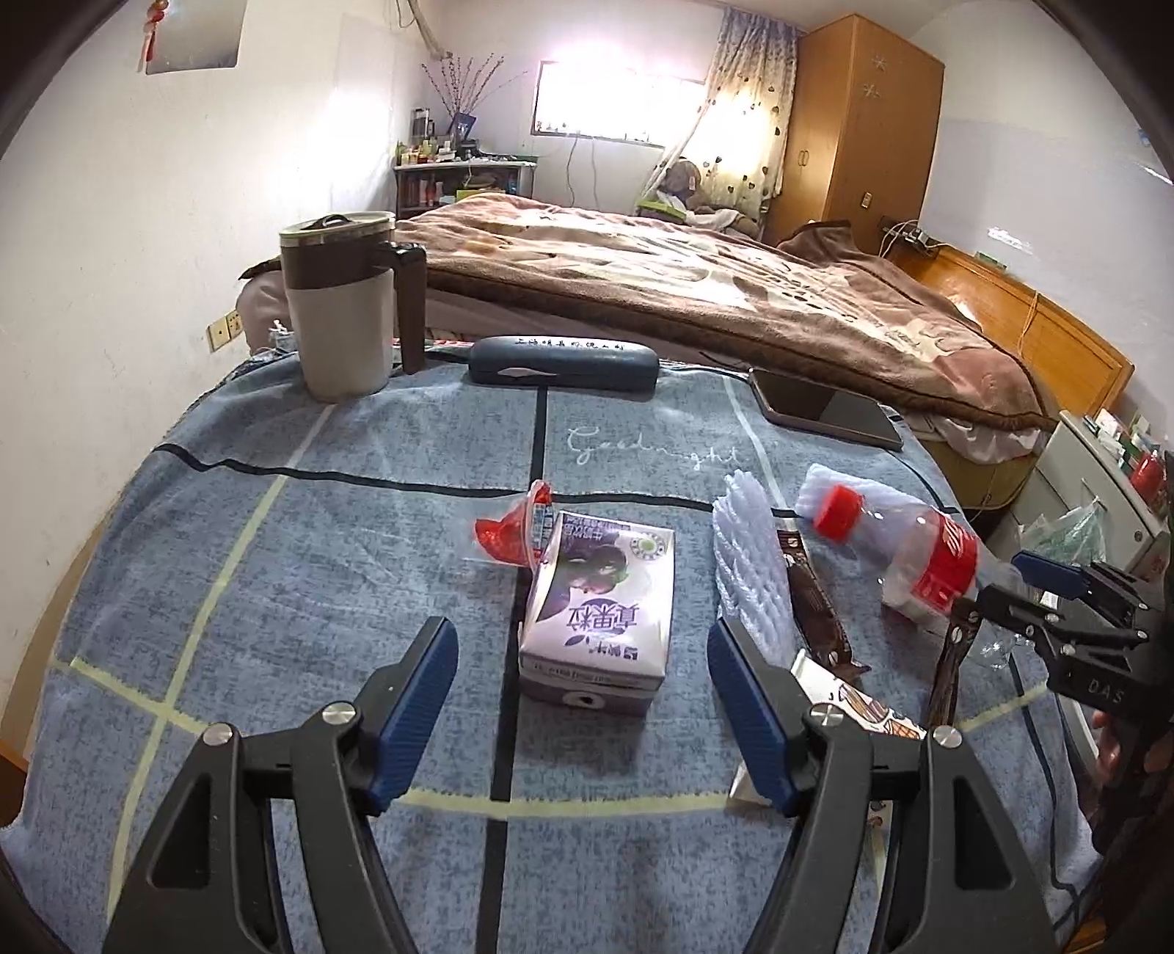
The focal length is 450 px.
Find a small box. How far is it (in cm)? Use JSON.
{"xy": [593, 641], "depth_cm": 14.5}
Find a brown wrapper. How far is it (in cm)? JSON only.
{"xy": [825, 637], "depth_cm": 18.5}
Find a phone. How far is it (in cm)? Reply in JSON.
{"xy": [789, 402], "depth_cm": 35.2}
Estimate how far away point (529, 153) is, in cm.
202.7
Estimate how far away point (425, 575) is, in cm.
19.8
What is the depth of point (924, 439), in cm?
68.1
